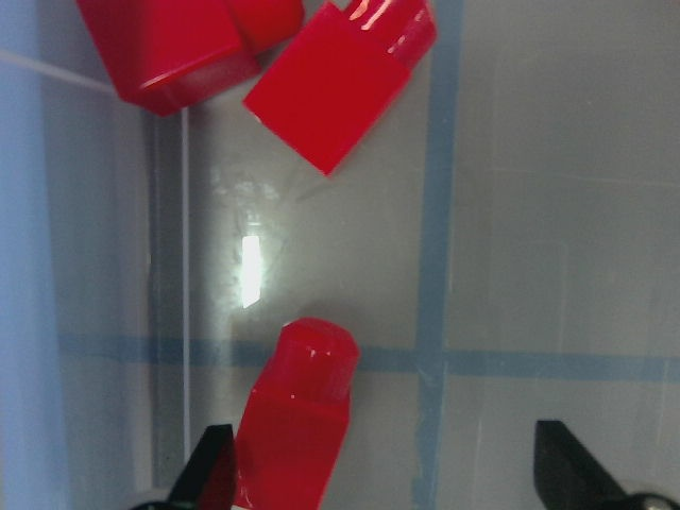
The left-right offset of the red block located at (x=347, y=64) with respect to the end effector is 1.1 centimeters to the left.
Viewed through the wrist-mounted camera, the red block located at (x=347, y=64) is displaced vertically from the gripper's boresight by 11.3 centimeters up.
